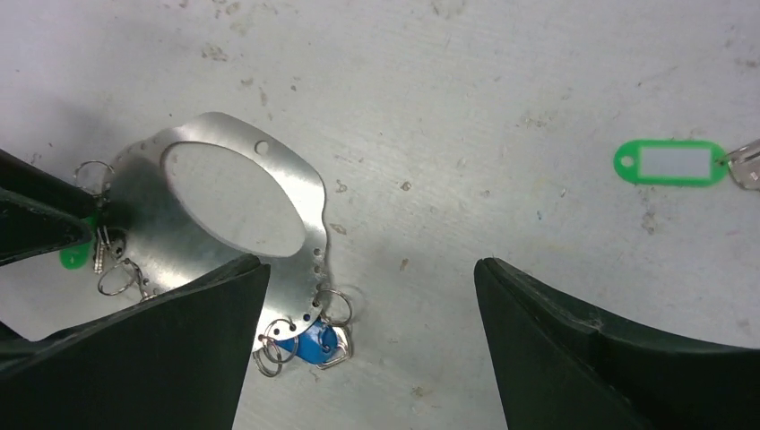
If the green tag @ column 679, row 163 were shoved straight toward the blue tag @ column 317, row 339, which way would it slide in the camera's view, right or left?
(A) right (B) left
B
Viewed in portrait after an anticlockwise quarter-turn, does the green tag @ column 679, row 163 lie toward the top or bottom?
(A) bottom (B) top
B
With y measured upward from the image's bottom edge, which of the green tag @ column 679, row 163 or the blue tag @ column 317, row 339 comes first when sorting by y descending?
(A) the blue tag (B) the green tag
B
